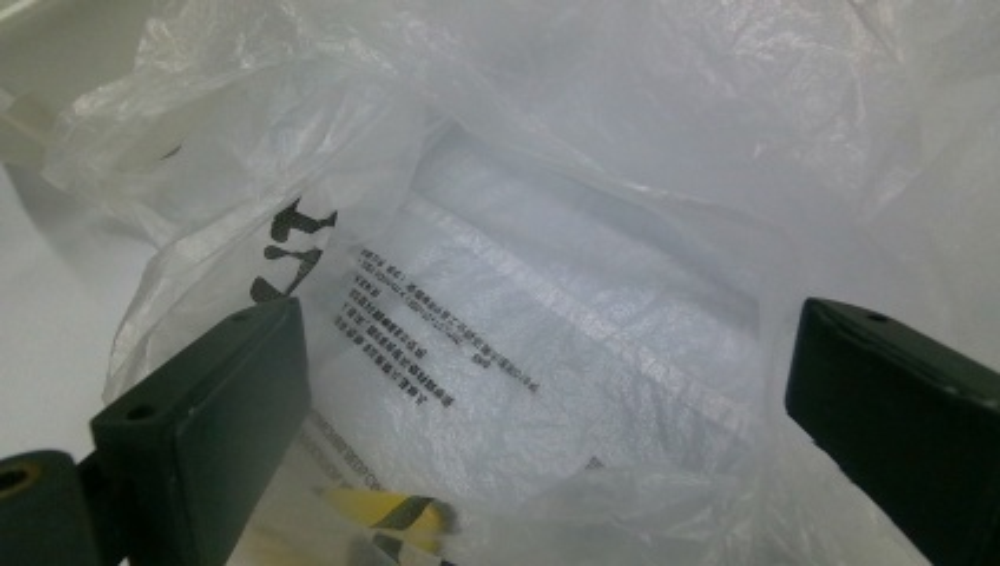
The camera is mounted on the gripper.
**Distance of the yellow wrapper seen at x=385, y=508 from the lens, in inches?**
Around 5.1 inches.

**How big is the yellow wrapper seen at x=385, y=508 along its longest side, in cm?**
Around 3.4 centimetres.

